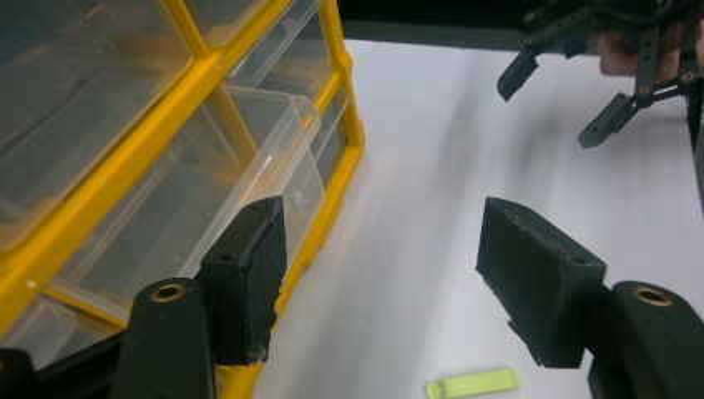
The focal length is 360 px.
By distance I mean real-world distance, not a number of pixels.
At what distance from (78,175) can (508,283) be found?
0.528 feet

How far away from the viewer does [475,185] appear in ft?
1.220

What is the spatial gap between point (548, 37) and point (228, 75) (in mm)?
256

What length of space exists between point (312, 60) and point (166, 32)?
13.2cm

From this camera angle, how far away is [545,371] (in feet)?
0.890

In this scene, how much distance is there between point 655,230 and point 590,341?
332 millimetres

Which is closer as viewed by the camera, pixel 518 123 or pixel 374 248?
pixel 374 248

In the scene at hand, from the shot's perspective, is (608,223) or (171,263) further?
(608,223)

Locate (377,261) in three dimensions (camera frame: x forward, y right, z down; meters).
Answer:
(0.341, 0.024, 0.059)

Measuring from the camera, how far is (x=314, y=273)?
0.344 metres

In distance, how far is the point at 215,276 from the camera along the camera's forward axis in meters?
0.070

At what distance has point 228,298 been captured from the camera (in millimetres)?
71

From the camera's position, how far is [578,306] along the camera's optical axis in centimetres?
7.1

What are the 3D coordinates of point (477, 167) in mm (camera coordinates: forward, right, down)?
(383, 133, -35)

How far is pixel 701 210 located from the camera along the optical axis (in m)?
0.323

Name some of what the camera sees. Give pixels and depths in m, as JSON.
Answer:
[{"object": "clip", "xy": [472, 383], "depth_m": 0.264}, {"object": "organizer", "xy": [249, 107], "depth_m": 0.201}]

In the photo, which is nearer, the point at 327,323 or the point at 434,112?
the point at 327,323

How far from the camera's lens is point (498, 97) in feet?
1.430
